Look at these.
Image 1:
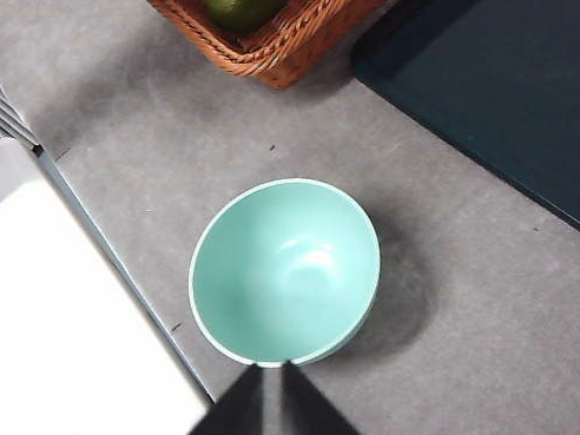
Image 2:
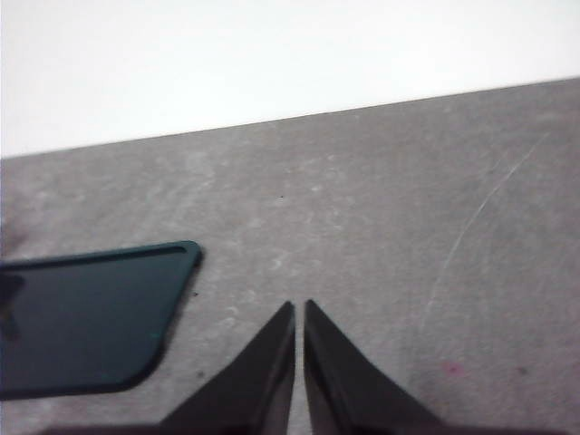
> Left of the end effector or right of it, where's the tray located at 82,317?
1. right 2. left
2
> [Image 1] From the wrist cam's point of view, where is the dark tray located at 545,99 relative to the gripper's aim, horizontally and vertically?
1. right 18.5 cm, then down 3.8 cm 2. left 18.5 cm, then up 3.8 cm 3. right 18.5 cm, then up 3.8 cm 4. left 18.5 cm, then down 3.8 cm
3
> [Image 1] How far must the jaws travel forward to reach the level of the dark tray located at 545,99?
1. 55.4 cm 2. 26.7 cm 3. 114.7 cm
2
